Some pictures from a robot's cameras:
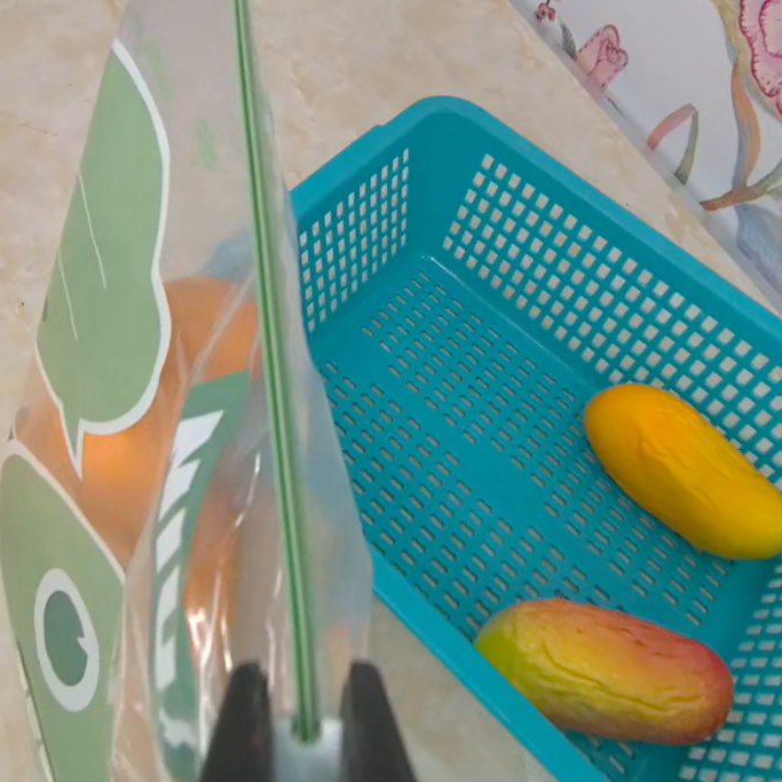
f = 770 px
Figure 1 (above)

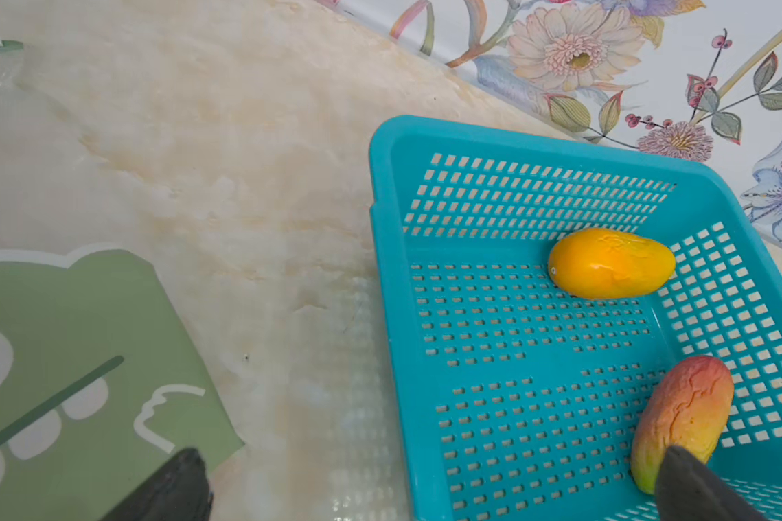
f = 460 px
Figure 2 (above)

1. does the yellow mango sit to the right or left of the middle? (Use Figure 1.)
right
